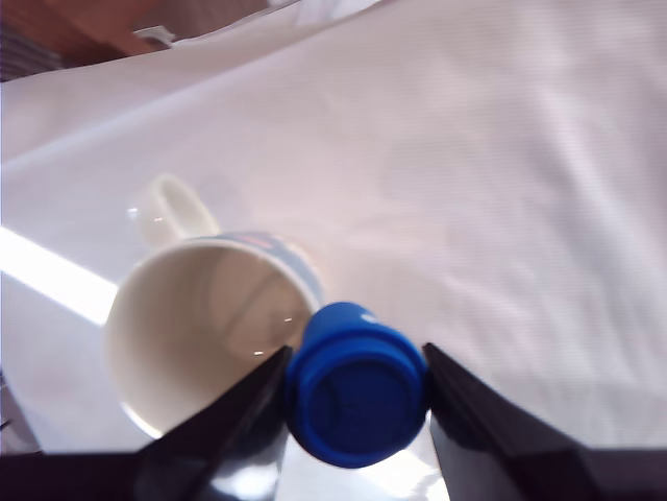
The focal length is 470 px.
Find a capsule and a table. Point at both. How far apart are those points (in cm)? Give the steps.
Capsule: pixel (355, 396), depth ≈ 10.4 cm
Table: pixel (469, 167), depth ≈ 24.0 cm
Gap in the image plane ≈ 9.7 cm
Depth gap = 24.0 - 10.4 = 13.6 cm
Straight-line distance = √(gap in the image plane² + depth gap²) = √(9.7² + 13.6²) = 16.7 cm
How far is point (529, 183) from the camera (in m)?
0.241
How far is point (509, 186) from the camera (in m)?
0.241
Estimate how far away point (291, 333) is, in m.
0.254
